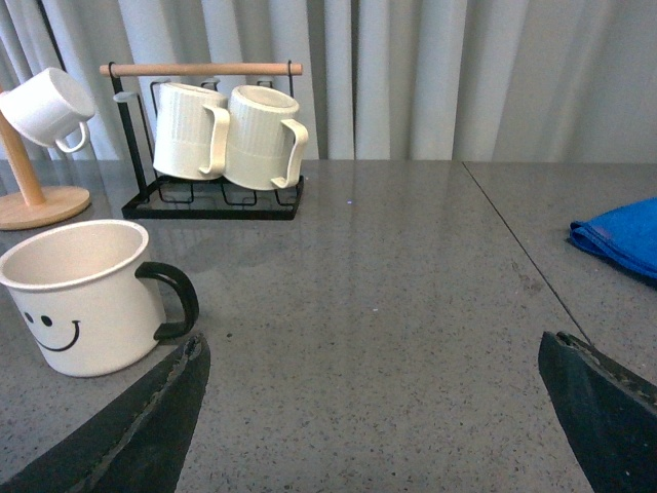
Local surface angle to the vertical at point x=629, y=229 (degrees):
70°
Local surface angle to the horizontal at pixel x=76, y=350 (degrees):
87°
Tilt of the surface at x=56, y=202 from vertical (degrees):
89°
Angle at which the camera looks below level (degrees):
29°
